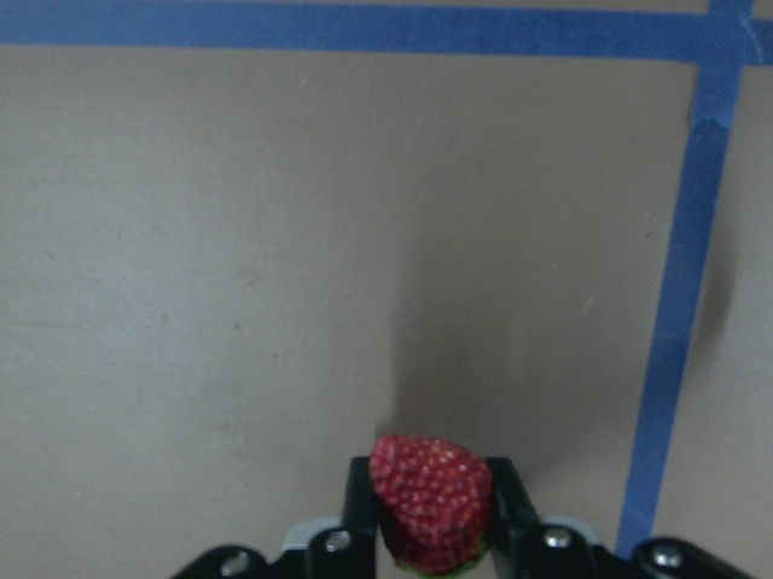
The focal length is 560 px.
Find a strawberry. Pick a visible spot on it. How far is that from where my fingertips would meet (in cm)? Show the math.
Where the fingertips would meet: at (430, 493), depth: about 16.0 cm
Strawberry: at (430, 483), depth: about 13.2 cm
Ahead = object depth - fingertip depth = 13.2 - 16.0 = -2.8 cm
Right of the fingertips: about -0.2 cm
Down from the fingertips: about -1.3 cm
Total distance = sqrt(ahead^2 + right^2 + down^2) = sqrt((-2.8)^2 + (-0.2)^2 + (-1.3)^2) = 3.1 cm
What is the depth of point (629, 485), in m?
0.16
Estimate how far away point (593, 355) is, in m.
0.15
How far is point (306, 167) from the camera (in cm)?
13.9
